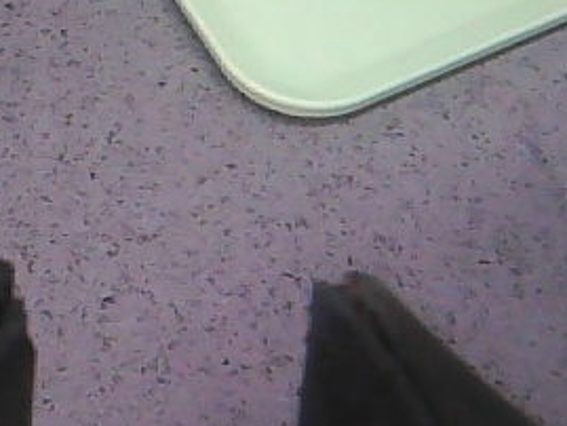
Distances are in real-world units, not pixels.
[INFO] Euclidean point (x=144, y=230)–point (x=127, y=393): 5.1 cm
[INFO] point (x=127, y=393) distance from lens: 29.4 cm
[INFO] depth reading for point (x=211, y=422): 29.3 cm
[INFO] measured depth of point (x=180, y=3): 35.7 cm
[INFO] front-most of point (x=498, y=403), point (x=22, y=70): point (x=498, y=403)
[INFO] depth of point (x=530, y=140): 35.5 cm
